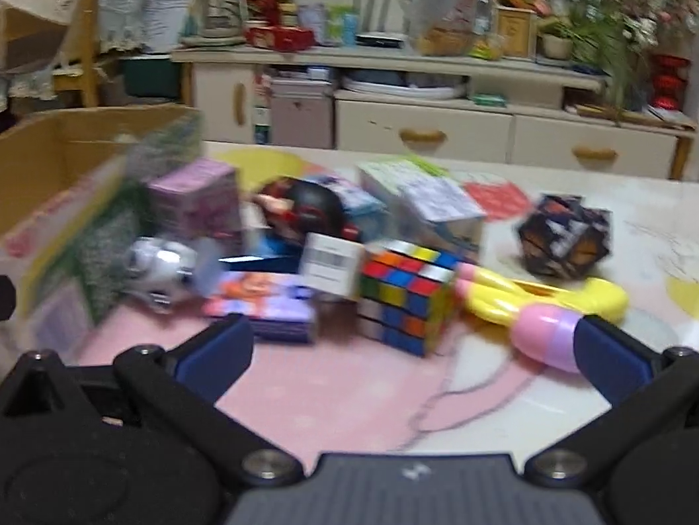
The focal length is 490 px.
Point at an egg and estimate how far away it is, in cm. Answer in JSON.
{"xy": [541, 335], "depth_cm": 29.5}
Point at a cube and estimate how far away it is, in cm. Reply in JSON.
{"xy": [409, 296], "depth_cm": 29.7}
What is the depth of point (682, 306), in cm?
36.3
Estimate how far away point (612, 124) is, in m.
1.404
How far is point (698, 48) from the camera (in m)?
1.489
